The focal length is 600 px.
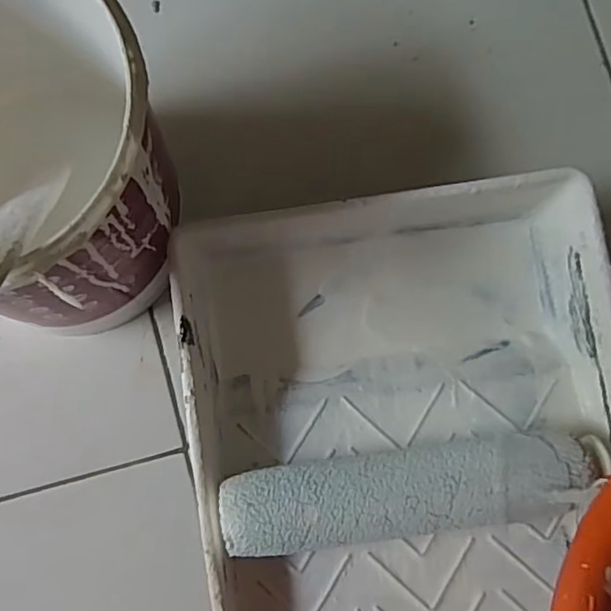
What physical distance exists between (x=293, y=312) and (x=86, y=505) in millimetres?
217

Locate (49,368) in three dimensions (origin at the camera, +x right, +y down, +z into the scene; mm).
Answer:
(-200, 50, 446)

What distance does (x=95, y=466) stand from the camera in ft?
1.45

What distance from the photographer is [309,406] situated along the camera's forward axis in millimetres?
424

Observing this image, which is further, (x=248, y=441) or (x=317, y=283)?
(x=317, y=283)

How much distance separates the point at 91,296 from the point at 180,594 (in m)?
0.25

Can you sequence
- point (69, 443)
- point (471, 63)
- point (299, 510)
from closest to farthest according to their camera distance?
1. point (299, 510)
2. point (69, 443)
3. point (471, 63)

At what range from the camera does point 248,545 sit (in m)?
0.35

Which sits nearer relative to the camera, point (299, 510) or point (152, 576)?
point (299, 510)

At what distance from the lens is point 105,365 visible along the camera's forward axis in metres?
0.45

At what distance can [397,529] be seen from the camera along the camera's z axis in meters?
0.36

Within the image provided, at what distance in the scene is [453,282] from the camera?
18.37 inches

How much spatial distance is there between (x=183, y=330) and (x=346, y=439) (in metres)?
0.14

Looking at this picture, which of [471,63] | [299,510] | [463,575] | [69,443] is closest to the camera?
[299,510]

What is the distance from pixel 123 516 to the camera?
0.44 meters

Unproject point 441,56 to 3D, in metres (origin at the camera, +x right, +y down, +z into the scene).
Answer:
(0.105, -0.194, 0.502)

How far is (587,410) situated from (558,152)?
0.20 meters

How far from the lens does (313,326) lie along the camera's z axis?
455 millimetres

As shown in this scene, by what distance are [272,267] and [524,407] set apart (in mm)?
207

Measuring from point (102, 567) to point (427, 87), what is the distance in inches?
17.92

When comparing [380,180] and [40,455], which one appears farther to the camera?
[380,180]

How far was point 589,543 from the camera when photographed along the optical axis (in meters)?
0.26

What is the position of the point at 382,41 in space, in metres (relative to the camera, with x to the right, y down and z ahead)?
(0.058, -0.206, 0.501)
